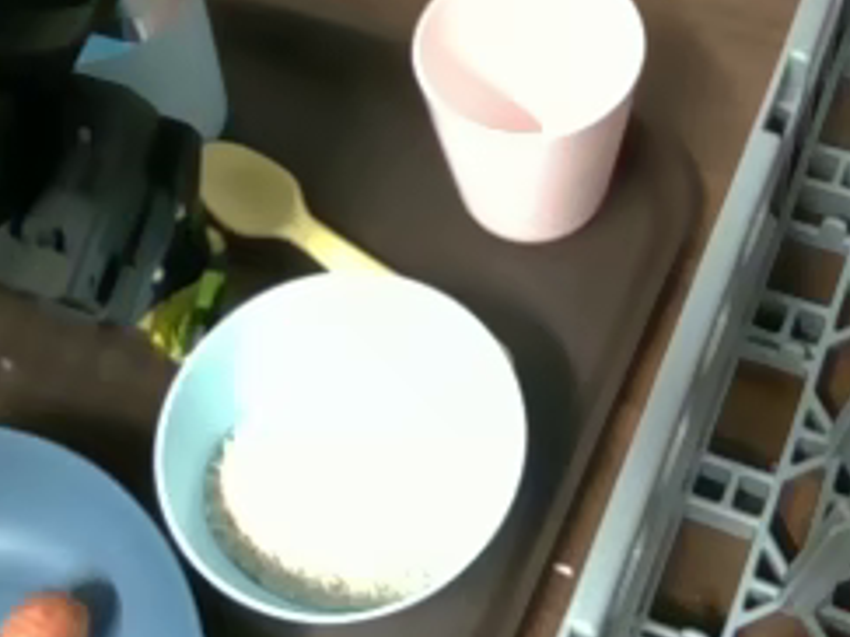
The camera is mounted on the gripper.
Do you know how wide the bowl seen at column 355, row 383 is (inches)? -> Just about 4.8 inches.
I want to know how far the bowl seen at column 355, row 383 is from the camera. Answer in inches. -> Somewhere near 16.0 inches.
